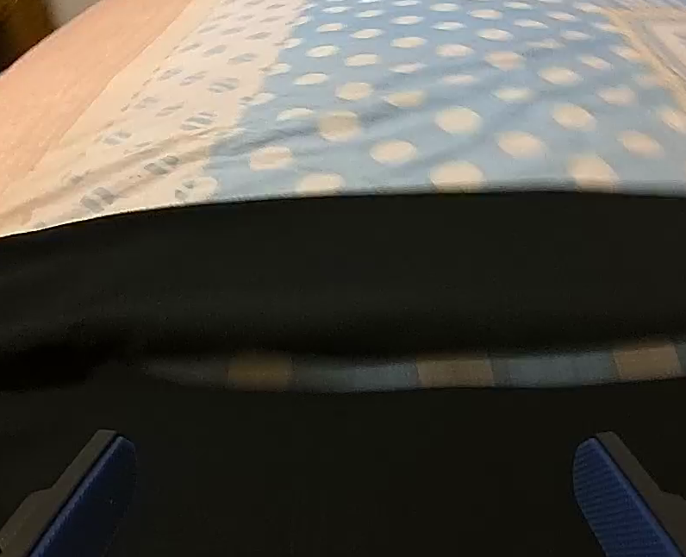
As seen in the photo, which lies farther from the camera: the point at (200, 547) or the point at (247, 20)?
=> point at (247, 20)
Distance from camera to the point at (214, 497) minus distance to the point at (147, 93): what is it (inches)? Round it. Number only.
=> -14
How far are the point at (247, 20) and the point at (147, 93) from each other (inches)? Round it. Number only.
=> 9
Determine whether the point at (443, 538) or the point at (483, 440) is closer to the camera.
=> point at (443, 538)
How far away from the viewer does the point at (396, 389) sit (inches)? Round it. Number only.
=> 9
